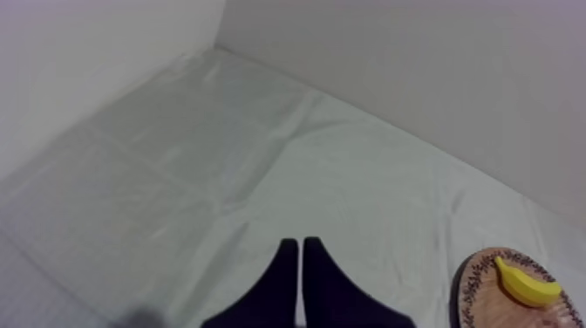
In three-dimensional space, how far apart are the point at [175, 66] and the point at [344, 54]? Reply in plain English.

approx 32.6 centimetres

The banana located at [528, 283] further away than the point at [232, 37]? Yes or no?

No

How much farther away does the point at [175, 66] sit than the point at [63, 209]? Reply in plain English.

28.4 centimetres farther.

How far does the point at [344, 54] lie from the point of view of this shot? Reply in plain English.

The point at [344, 54] sits about 63.2 centimetres away.

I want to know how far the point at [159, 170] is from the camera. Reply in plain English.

It's roughly 39.8 centimetres from the lens.

